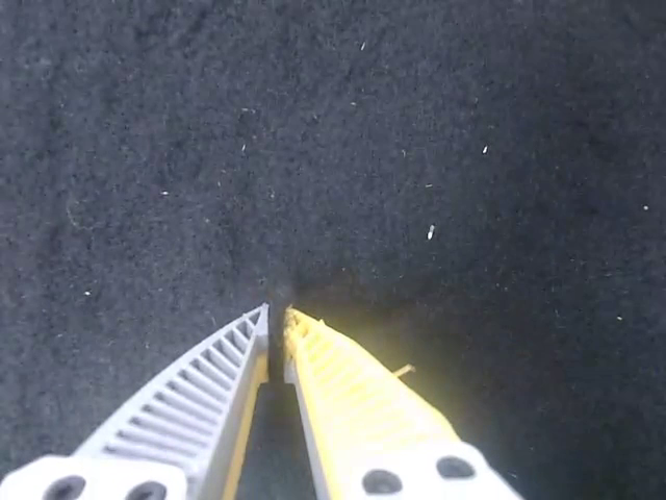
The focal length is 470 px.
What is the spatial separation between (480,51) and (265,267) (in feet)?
0.29

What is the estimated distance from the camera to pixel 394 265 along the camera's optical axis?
12.9cm

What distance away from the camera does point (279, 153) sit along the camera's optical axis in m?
0.14

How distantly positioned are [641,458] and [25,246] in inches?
7.14

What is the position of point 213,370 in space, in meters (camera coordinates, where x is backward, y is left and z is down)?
(-0.101, 0.023, 0.027)

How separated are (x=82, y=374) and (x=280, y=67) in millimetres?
103

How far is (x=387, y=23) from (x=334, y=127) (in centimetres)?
3.4

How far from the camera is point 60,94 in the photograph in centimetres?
14.2

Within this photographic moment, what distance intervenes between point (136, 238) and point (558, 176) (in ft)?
0.39

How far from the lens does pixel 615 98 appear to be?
0.449 ft

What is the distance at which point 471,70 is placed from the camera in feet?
0.45

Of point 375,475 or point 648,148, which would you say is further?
point 648,148

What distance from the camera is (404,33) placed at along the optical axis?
14.0 centimetres

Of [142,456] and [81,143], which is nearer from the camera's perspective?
[142,456]

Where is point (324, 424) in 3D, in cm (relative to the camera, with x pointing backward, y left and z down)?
(-8.8, -0.1, 3.3)

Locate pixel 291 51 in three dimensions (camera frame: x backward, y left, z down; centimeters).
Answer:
(-14.0, 0.9, -5.7)

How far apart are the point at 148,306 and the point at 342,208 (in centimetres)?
6.0

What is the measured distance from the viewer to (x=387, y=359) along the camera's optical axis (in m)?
0.13

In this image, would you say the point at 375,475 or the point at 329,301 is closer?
the point at 375,475

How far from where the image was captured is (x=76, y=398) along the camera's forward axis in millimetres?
129

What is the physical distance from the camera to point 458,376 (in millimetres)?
130
